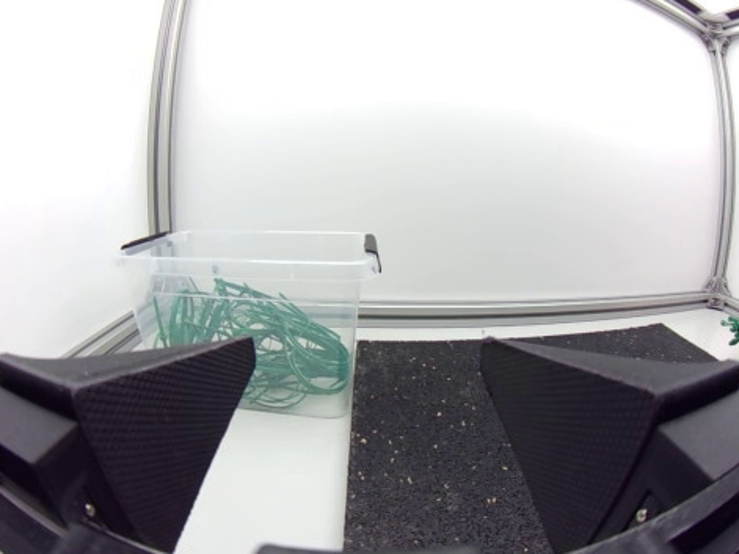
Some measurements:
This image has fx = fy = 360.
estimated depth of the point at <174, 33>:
0.480 meters
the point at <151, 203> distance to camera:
0.551 meters
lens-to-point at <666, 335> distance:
0.486 meters
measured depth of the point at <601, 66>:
0.526 meters
